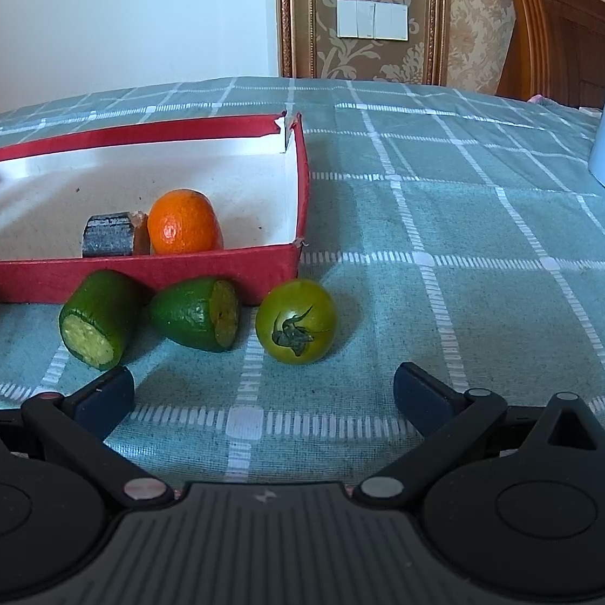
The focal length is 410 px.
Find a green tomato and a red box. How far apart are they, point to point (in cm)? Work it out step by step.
Green tomato: at (296, 319), depth ≈ 14.7 cm
Red box: at (8, 238), depth ≈ 25.0 cm
Offset across the image ≈ 20.0 cm
Depth offset = 25.0 - 14.7 = 10.3 cm
Straight-line distance = √(offset across the image² + depth offset²) = √(20.0² + 10.3²) = 22.5 cm
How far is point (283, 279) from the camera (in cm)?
18.1
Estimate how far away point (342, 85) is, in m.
0.557
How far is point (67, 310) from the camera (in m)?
0.155
